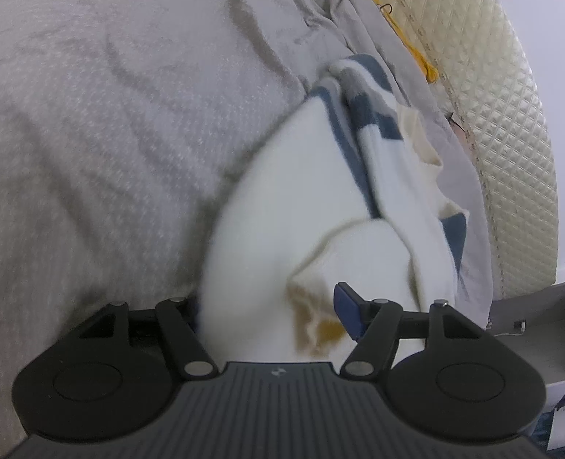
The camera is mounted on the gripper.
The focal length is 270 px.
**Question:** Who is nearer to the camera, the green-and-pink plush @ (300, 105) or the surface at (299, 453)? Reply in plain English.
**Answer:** I'd need a view that shows the green-and-pink plush, and this one doesn't.

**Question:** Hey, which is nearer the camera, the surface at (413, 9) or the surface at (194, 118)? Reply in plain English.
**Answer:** Of the surface at (413, 9) and the surface at (194, 118), nearest the camera position is the surface at (194, 118).

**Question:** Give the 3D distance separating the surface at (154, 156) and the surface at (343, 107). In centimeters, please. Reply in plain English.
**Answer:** In the real scene, the surface at (154, 156) and the surface at (343, 107) are separated by 22.9 cm, point to point.

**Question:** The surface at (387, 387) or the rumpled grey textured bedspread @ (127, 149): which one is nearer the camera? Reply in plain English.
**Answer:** Comparing the surface at (387, 387) with the rumpled grey textured bedspread @ (127, 149), the nearer to the camera is the surface at (387, 387).

